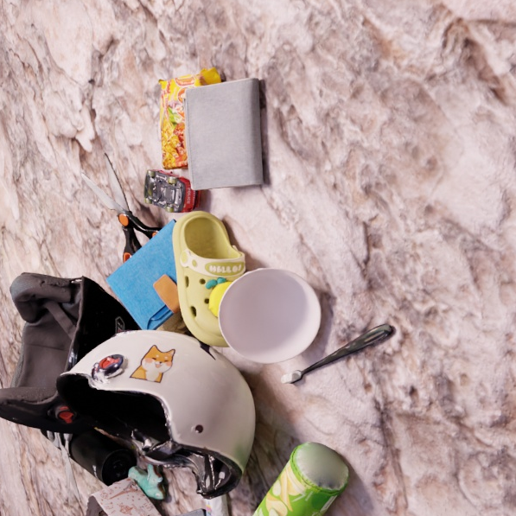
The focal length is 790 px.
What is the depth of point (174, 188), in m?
1.093
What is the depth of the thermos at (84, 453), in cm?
139.6
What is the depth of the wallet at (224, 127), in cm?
100.1
